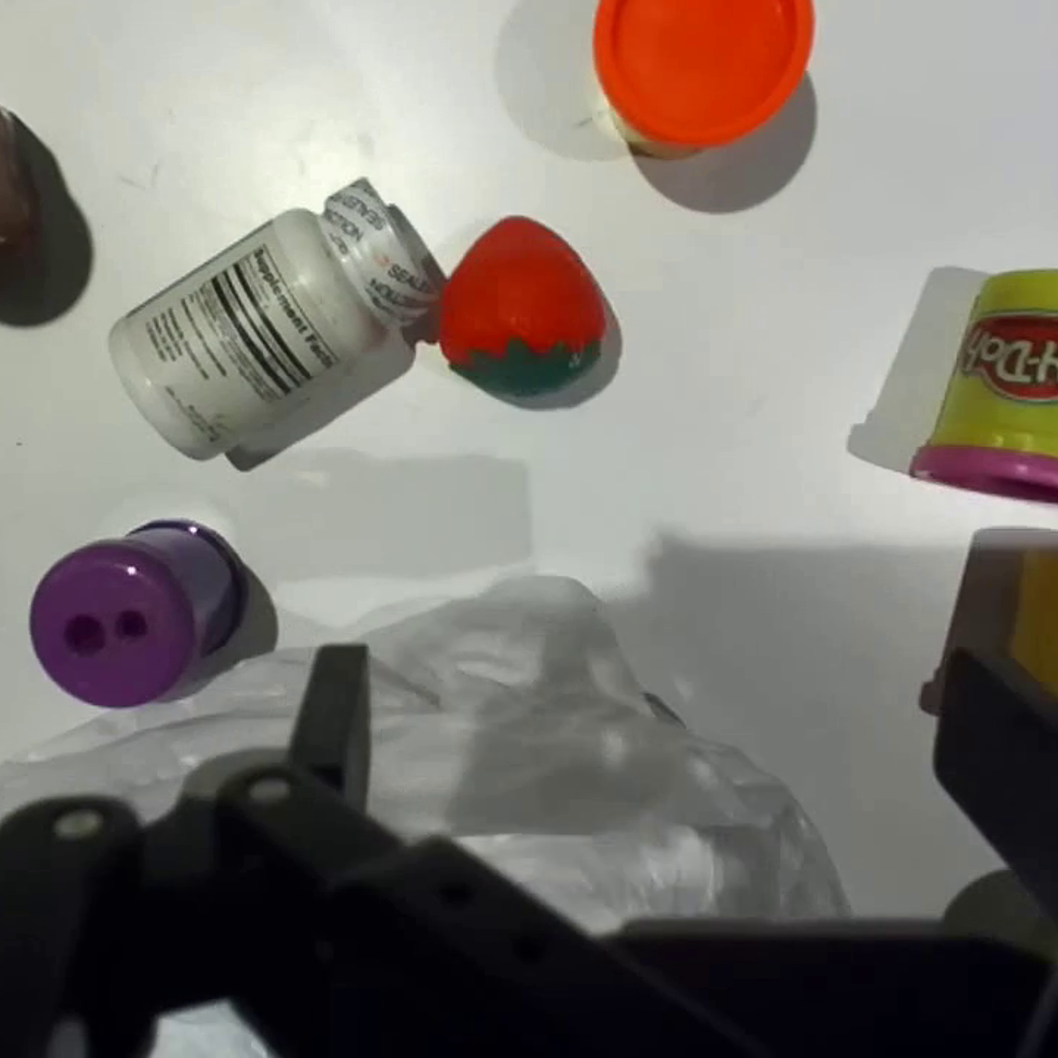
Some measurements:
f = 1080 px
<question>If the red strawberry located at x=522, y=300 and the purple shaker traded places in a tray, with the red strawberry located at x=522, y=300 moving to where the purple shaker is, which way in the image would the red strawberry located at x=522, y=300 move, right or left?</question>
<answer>Left.</answer>
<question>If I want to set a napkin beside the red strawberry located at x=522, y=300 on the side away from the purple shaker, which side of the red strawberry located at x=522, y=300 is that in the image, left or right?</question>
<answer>Right.</answer>
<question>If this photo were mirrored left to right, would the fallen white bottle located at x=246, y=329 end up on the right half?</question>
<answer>Yes.</answer>
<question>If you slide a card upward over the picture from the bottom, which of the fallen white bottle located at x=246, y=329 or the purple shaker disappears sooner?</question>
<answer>The purple shaker.</answer>
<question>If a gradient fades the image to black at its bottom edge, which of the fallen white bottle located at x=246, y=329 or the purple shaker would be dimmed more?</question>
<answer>The purple shaker.</answer>
